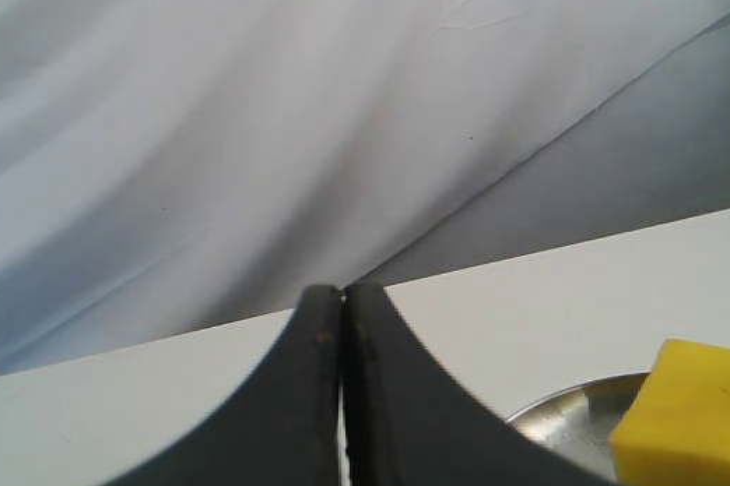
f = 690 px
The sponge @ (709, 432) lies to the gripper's right.
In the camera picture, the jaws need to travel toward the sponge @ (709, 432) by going down.
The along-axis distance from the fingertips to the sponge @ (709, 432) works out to 2.5in.
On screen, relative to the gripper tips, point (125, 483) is lower.
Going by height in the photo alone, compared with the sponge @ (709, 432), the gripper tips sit higher.
